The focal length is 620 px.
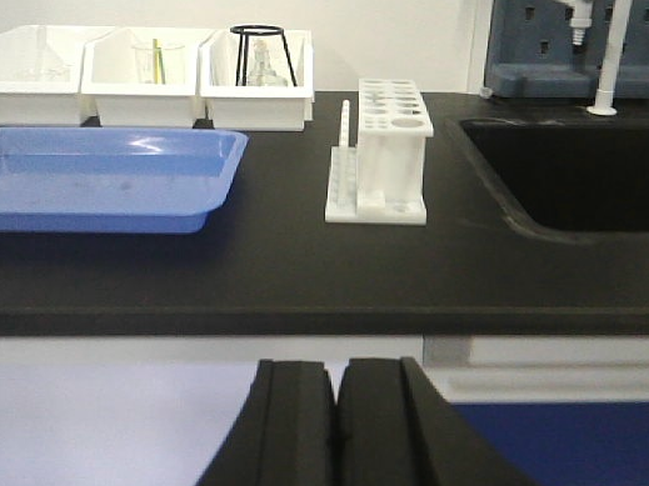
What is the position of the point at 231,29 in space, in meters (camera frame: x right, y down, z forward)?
(-0.135, -0.315, 0.913)

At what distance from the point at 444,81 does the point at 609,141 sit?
1.045ft

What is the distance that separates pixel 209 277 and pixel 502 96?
762 mm

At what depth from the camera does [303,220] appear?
619 mm

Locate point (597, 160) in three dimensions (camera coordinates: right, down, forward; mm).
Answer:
(435, -132, 982)

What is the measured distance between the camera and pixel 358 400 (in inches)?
4.23

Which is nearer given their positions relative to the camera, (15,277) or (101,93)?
(15,277)

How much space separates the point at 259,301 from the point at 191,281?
2.55 inches

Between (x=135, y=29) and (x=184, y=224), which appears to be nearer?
(x=184, y=224)

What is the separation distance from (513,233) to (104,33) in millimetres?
792

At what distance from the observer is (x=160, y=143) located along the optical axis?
777 millimetres

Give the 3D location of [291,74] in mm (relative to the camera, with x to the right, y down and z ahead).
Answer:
(-50, -266, 973)

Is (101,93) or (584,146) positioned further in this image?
(584,146)

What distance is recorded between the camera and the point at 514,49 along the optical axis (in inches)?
43.13

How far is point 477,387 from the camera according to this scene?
0.53 m

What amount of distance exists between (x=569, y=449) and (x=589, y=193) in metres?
0.56

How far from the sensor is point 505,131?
964mm

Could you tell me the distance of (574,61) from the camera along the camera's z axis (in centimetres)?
110.6

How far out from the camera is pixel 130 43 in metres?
1.03

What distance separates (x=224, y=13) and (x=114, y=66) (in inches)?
9.60

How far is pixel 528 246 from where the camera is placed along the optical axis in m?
0.57

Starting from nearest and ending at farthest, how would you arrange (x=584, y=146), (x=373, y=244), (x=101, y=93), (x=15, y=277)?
(x=15, y=277), (x=373, y=244), (x=101, y=93), (x=584, y=146)

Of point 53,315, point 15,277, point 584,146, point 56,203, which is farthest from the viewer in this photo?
point 584,146
